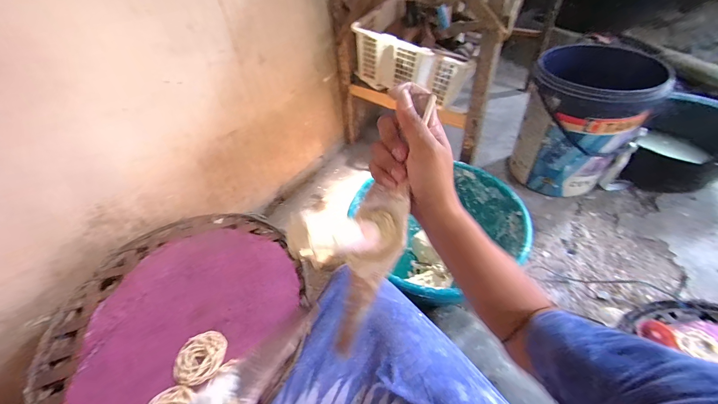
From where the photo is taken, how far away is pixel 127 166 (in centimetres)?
62.6

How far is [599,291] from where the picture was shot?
78.4 centimetres

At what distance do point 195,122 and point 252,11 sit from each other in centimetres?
30.5

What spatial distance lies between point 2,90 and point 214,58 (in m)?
0.360

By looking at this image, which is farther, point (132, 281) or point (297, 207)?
point (297, 207)

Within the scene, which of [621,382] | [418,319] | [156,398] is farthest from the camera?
[418,319]

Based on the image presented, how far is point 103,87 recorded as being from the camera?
0.554 metres

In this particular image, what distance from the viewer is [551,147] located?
896mm

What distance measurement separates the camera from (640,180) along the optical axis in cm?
100.4

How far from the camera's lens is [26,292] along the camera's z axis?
1.843 ft

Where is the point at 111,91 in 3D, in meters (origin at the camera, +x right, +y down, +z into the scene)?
(-0.461, -0.205, 0.564)

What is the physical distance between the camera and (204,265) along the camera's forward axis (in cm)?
56.4

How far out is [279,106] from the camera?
923mm

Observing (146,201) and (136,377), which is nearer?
(136,377)

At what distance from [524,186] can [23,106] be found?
1234 millimetres

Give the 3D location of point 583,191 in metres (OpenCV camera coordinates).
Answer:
(0.722, -0.035, 0.978)

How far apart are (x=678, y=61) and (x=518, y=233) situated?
5.196 feet

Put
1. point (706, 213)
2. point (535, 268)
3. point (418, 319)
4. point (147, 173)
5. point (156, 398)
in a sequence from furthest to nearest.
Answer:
point (706, 213) > point (535, 268) > point (147, 173) > point (418, 319) > point (156, 398)

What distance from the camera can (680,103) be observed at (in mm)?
1087

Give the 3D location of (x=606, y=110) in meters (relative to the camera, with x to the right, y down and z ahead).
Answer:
(0.644, -0.237, 0.788)

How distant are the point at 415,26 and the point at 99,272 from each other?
1.090 m

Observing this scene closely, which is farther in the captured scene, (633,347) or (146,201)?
(146,201)

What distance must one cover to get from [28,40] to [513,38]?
162.9 centimetres
